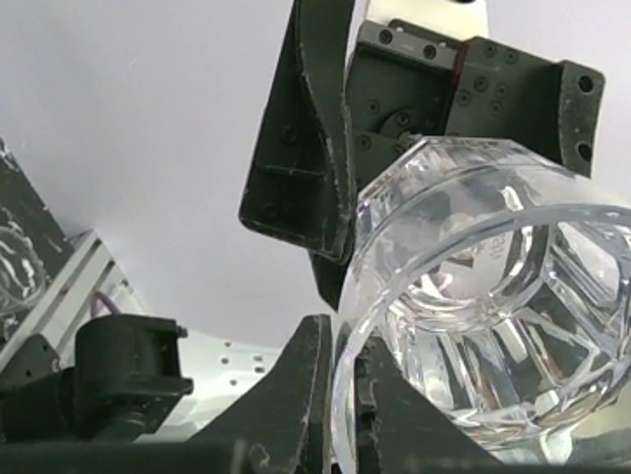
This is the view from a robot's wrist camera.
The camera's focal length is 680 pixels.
how far between the spot at pixel (135, 147) and the spot at pixel (288, 323)
[cm] Answer in JSON.
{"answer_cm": 28.7}
Guess how far the spot at pixel (464, 54) is from the lens. [cm] Answer in JSON.
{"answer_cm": 28.3}
Which one's further back, the spot at pixel (288, 323) or the spot at pixel (16, 70)? Answer in JSON.
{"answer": "spot at pixel (288, 323)"}
Please tell me the depth of the spot at pixel (47, 182) as seen from the camera. [cm] Answer in JSON.
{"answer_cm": 76.8}
Any idea how far the spot at pixel (152, 20) is from the spot at pixel (61, 253) (cm)? Answer in JSON.
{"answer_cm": 26.1}
